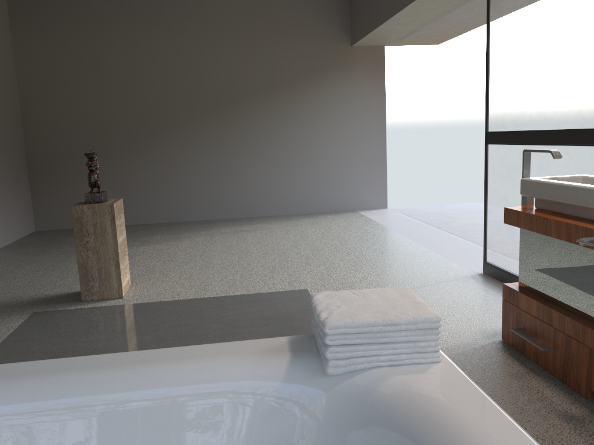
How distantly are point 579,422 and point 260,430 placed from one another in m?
1.31

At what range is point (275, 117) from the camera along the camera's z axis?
7.17 metres

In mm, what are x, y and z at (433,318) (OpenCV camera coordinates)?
(353, 262, 1330)

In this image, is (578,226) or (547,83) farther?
(547,83)

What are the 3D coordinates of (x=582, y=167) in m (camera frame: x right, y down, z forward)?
(2.65, -0.46, 4.78)

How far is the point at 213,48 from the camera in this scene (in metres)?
6.92

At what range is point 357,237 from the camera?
5.55 meters

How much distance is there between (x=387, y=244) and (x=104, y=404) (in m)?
4.06

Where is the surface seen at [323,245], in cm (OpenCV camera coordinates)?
(27, 29, 522)

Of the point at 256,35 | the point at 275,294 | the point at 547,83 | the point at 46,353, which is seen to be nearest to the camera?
the point at 46,353

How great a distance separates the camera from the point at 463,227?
231 inches

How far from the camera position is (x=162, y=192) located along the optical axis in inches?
280

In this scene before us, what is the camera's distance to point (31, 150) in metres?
6.78

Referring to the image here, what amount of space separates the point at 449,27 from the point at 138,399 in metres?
5.95

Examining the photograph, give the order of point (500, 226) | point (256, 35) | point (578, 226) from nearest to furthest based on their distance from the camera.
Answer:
point (578, 226), point (256, 35), point (500, 226)

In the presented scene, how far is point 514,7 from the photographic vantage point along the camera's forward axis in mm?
9133

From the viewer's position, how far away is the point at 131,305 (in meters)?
3.57

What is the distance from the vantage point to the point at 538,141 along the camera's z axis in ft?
10.5

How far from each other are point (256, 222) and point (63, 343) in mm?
4070

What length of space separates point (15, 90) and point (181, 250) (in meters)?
3.35

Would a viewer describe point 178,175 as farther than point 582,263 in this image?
Yes

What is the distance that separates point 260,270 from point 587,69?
351 centimetres
